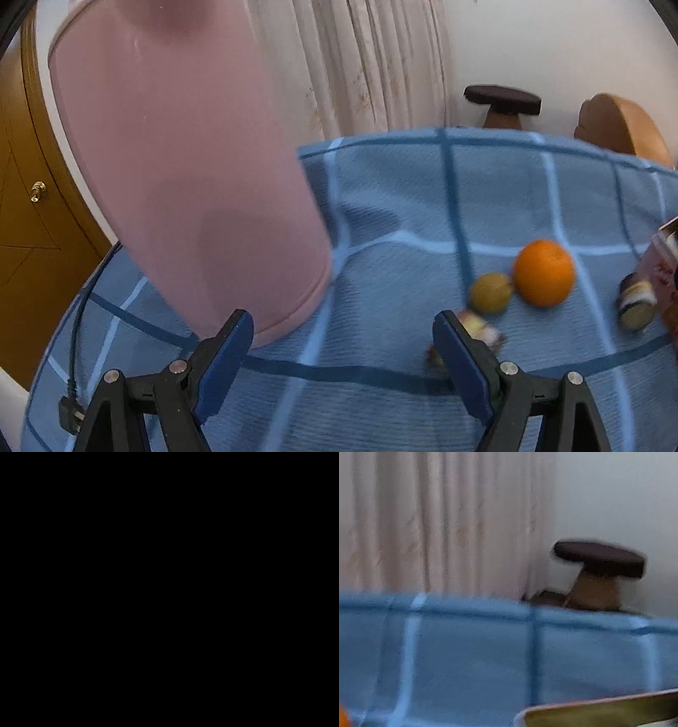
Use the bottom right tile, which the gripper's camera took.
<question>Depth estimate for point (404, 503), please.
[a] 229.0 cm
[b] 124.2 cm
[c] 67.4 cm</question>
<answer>[b]</answer>
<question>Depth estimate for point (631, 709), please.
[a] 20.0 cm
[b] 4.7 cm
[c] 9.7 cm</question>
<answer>[a]</answer>
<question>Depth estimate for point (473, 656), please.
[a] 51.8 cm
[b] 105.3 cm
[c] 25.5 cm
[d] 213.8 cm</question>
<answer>[c]</answer>
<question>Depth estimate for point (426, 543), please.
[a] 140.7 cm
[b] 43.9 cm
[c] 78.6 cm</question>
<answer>[a]</answer>
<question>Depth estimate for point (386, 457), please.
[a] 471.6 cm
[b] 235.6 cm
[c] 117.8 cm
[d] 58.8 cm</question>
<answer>[c]</answer>
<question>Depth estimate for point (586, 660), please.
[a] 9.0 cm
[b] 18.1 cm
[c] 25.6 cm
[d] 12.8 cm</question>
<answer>[c]</answer>
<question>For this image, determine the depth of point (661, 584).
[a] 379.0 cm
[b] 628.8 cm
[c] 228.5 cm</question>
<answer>[c]</answer>
